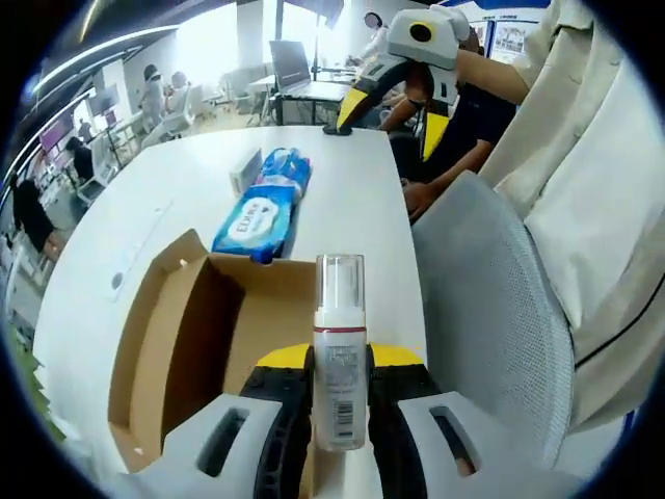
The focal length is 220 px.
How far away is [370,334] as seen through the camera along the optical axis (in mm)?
276

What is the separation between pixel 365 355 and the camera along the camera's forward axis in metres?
0.104

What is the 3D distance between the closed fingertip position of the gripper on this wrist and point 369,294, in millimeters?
195

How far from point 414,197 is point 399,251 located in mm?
458

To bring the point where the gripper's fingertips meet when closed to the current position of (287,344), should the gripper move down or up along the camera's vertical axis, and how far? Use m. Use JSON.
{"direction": "down", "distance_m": 0.075}

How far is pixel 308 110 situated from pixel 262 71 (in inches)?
102.49

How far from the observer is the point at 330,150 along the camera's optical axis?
1.922 ft

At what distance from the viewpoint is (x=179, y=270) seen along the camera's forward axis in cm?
26.5

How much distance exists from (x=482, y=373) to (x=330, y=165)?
53.2 centimetres

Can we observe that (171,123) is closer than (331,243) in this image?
No

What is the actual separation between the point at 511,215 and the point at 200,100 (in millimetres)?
4969

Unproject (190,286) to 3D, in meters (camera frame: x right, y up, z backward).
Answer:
(-0.173, -0.045, -0.207)

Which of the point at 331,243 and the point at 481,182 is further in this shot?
the point at 331,243

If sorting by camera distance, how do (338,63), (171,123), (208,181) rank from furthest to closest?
1. (171,123)
2. (338,63)
3. (208,181)

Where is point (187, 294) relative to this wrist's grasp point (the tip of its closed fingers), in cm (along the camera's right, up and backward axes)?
(-17.1, -0.3, -7.6)

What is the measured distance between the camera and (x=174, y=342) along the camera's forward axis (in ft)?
0.529

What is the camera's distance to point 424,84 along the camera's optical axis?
0.176m

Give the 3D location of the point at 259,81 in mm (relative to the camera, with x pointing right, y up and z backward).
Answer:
(-863, 1759, -1716)

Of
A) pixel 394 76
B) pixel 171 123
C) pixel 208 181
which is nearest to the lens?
pixel 394 76

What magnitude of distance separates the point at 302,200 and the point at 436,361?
0.385m

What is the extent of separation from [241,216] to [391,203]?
0.973 feet

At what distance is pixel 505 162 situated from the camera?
24.8 centimetres

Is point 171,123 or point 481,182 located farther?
point 171,123

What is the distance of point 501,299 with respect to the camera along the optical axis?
0.730 feet

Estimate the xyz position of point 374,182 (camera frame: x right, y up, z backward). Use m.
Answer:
(0.079, 0.152, -0.492)

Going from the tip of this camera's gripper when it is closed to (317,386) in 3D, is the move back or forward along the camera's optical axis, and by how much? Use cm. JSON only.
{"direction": "back", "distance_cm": 2.7}

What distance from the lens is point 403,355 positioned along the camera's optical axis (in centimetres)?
9.1
